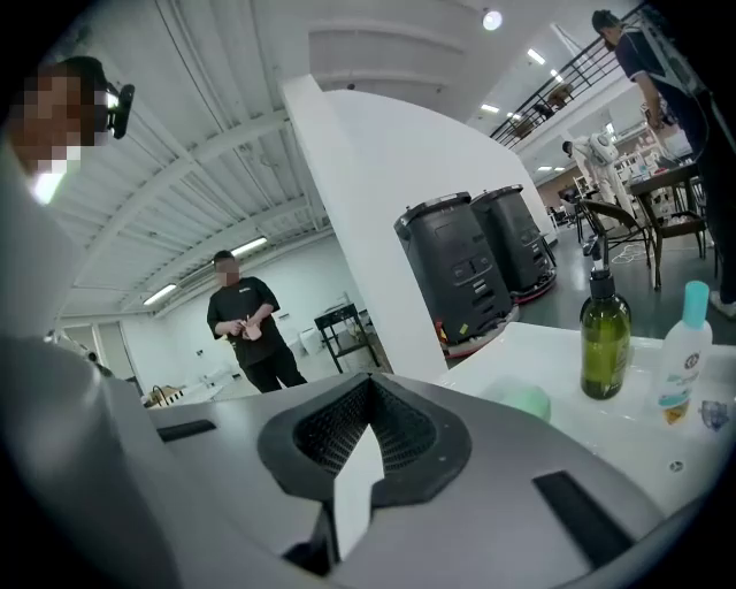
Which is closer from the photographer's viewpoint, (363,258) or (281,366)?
(363,258)

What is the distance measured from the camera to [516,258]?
119.1 centimetres

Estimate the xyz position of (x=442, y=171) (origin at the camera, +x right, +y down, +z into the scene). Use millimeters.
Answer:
(902, -1442, 1832)

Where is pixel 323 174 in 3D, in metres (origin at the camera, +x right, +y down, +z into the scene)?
(-0.221, -0.554, 0.744)

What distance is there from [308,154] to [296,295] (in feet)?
12.353

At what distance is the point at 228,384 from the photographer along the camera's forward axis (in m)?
3.236

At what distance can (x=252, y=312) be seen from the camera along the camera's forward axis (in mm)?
1244

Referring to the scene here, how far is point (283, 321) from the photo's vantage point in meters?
4.000

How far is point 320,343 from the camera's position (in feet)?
12.824

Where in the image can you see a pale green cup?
(520, 402)

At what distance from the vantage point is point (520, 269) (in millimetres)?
1188

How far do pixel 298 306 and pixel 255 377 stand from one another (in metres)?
2.983

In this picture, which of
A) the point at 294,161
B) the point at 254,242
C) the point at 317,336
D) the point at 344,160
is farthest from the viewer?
the point at 317,336

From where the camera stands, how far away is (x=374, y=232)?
0.771m

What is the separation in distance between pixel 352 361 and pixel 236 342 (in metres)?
1.655

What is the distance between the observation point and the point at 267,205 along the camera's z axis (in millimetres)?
2624

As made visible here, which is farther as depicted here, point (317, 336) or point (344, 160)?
point (317, 336)

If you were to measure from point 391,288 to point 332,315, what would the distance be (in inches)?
53.06
